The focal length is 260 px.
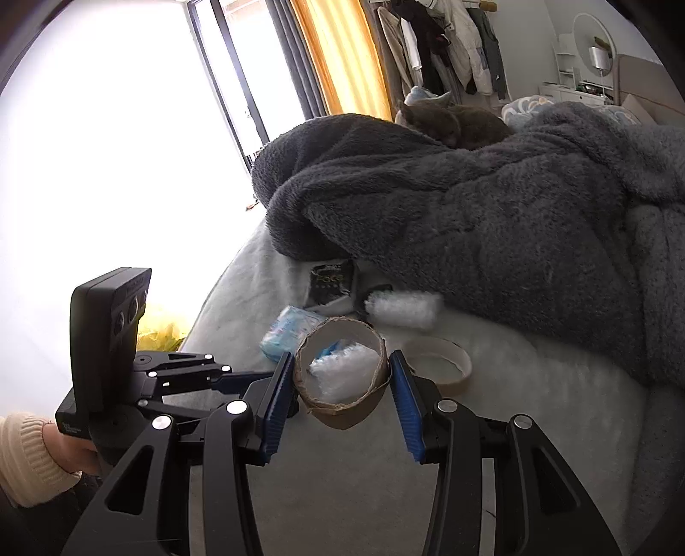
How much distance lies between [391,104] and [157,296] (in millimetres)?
1879

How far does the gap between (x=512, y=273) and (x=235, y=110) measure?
8.308ft

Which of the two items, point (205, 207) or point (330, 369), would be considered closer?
point (330, 369)

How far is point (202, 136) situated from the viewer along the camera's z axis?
1.542 metres

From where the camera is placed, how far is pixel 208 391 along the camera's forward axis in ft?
0.699

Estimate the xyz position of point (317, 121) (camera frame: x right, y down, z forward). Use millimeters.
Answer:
(-36, -246, 329)

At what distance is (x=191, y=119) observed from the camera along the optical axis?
1.392 meters

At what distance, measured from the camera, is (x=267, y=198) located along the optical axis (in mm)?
392

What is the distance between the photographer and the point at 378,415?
0.171m

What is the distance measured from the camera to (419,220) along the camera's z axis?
0.775 ft

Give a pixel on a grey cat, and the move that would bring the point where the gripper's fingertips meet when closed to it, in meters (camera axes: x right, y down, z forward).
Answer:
(454, 122), offset (0.206, -0.343, 0.254)

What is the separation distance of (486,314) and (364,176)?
180 millimetres

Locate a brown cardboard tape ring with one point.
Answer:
(343, 381)

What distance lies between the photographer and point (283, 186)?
28.6 centimetres

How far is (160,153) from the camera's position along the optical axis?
114.5cm

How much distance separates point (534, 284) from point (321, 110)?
1.867 m

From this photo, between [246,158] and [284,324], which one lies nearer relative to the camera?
[284,324]

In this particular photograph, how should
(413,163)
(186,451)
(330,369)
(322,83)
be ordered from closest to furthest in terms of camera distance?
(186,451)
(330,369)
(413,163)
(322,83)

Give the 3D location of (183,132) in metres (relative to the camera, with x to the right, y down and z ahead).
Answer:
(-1.087, -1.068, 1.323)
